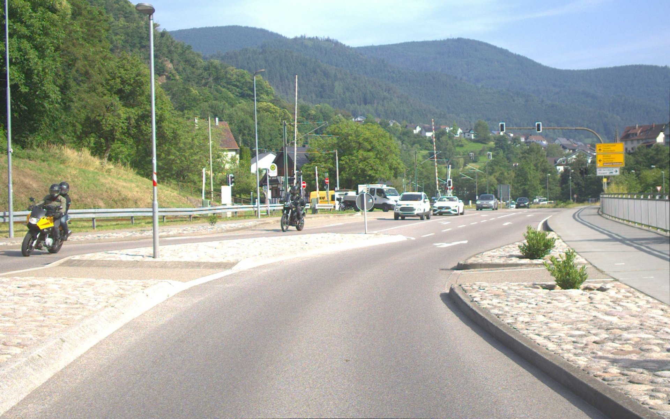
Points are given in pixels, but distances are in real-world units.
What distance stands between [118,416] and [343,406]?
1.59 metres

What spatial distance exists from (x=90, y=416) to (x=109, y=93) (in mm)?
70200

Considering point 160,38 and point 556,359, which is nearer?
point 556,359

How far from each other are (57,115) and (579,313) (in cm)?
6129

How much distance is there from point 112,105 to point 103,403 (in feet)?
231

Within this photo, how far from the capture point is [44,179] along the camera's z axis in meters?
68.7

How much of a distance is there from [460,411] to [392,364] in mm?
2599

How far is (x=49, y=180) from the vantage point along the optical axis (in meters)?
68.7

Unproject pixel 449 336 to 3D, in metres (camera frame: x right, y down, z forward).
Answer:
(1.31, 1.46, 13.42)

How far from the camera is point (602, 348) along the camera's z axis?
10723 mm

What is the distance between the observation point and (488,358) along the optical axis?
11.3m

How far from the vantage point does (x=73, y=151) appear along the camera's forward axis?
78643 millimetres

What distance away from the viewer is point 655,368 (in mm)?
9456

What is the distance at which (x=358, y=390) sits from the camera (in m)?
9.32

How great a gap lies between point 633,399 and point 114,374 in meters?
4.32

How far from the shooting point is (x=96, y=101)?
78.1m

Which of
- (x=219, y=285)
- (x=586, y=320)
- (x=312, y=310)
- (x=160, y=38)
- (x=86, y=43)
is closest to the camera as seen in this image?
(x=586, y=320)

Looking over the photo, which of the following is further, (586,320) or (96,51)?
(96,51)

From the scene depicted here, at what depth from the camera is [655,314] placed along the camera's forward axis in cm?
1432

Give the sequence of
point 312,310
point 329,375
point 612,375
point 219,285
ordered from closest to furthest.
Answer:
point 612,375 < point 329,375 < point 312,310 < point 219,285

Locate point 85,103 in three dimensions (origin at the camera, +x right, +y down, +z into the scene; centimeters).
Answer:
(-1557, -633, 7526)

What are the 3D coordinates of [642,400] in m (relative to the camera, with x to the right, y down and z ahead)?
(2.03, 1.27, 7.85)

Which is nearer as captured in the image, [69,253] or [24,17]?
[69,253]
